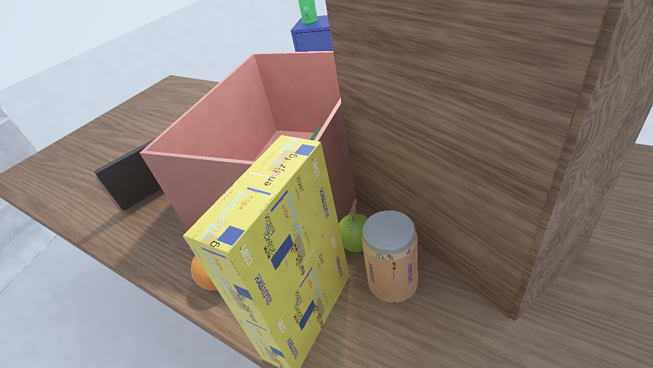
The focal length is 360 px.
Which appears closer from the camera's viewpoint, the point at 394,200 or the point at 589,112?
the point at 589,112

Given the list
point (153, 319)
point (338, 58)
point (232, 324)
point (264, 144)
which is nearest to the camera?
point (338, 58)

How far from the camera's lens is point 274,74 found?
886mm

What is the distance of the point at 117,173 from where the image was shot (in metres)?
0.730

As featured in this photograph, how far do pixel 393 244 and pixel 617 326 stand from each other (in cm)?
32.1

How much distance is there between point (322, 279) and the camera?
521mm

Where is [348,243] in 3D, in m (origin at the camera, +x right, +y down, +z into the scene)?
(0.038, 0.101, 0.618)

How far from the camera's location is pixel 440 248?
0.573m

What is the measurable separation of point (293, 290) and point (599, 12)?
395 mm

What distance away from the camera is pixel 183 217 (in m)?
0.706

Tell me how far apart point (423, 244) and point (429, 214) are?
3.21 inches

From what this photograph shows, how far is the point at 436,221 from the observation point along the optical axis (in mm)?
543

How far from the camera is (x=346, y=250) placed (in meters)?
0.658

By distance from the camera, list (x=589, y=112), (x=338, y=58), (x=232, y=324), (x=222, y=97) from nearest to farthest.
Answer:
(x=589, y=112) → (x=338, y=58) → (x=232, y=324) → (x=222, y=97)

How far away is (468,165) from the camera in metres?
0.429

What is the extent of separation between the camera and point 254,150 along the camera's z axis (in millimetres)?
916

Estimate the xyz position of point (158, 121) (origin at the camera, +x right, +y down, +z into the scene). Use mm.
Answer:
(-548, -203, 1182)

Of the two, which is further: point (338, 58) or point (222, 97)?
point (222, 97)

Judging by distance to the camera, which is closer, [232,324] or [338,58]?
[338,58]

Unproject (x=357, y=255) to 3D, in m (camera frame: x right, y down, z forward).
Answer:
(0.055, 0.127, 0.647)

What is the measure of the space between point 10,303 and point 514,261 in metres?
1.932

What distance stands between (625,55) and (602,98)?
0.116 feet

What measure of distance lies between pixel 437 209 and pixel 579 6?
1.033 feet
